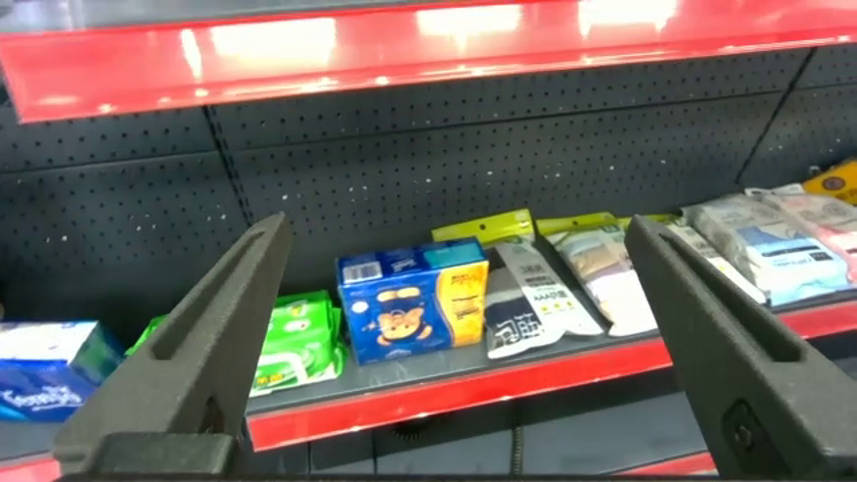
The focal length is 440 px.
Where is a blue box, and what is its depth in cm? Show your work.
Location: (410, 303)
Endpoints: (344, 312), (483, 288)
Span in the image = sqrt((483 - 344)^2 + (312 - 288)^2) = 141 px
True span: about 15.5 cm
Depth = focal length * true span / span in the image = 440 * 15.5 / 141 = 48.4 cm
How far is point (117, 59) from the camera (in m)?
0.221
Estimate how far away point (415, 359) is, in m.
0.545
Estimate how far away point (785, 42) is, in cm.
27.9
